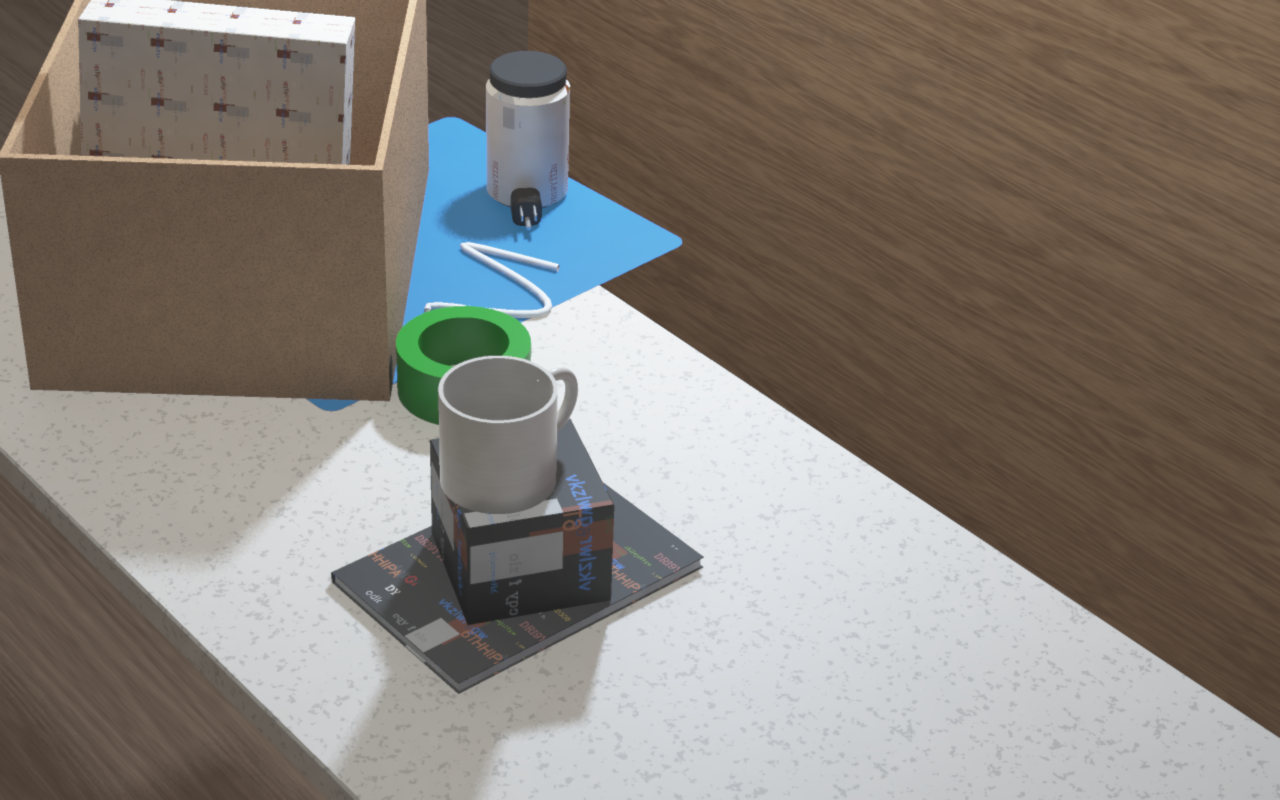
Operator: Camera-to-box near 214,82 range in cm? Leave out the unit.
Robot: 189
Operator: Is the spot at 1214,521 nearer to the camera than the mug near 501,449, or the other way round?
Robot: mug near 501,449
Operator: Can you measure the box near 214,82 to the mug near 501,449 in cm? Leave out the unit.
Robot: 48
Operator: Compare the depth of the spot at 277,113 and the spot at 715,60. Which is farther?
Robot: spot at 715,60
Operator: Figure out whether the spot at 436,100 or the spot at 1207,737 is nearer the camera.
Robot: spot at 1207,737
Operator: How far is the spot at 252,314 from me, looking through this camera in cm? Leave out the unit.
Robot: 188
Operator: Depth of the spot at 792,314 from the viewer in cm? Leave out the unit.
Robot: 245
